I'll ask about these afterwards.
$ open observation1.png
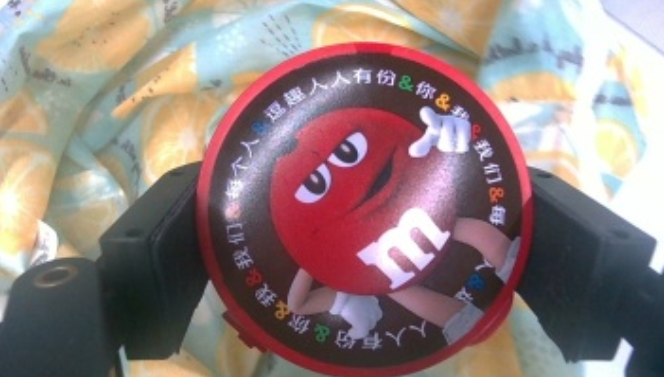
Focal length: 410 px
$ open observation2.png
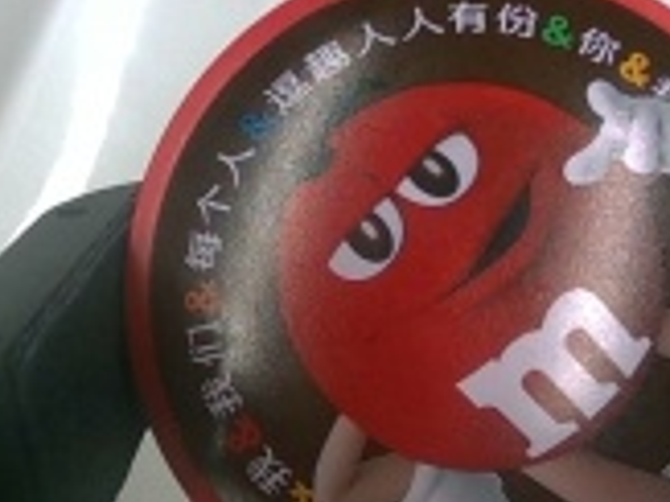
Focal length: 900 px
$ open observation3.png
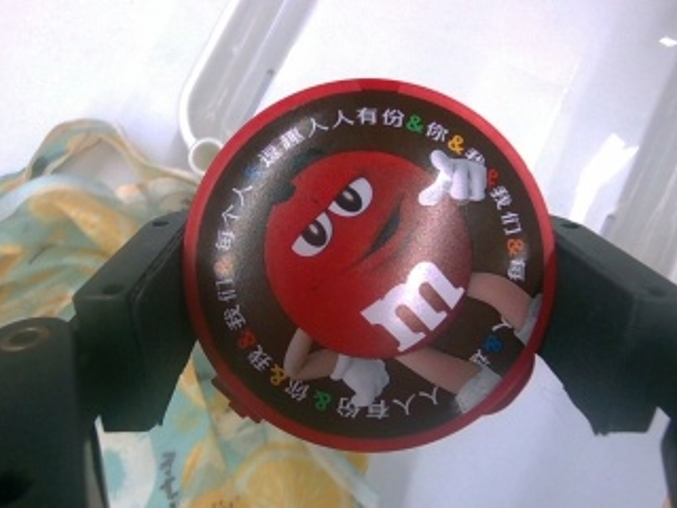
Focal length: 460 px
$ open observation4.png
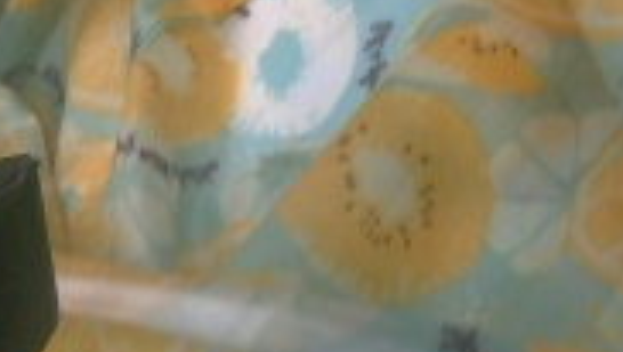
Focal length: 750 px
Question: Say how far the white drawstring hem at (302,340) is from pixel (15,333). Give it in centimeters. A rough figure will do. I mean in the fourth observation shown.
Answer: 4

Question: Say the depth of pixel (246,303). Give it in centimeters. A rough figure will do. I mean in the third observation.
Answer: 9

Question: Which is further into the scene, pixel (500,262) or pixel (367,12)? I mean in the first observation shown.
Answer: pixel (367,12)

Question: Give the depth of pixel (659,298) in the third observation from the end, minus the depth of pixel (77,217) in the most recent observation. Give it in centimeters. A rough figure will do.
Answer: -13

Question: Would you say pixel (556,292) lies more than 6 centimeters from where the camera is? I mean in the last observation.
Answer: yes

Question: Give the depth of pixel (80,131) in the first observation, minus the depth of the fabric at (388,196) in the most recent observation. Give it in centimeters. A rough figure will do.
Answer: 3

